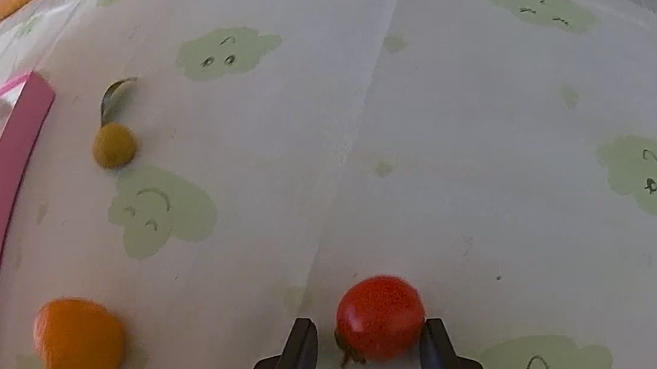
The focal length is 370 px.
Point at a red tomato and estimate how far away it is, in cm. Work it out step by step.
Position in the image: (380, 317)
Opposite edges: (334, 332), (423, 306)
Apparent size = sqrt((423 - 334)^2 + (332 - 306)^2) = 93 px
True size: about 3.0 cm
Distance from the camera = focal length * true size / apparent size = 370 * 3.0 / 93 = 11.9 cm
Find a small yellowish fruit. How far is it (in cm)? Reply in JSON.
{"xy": [114, 145], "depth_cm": 14.9}
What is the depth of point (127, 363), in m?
0.128
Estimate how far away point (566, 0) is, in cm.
18.0
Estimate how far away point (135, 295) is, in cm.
13.8
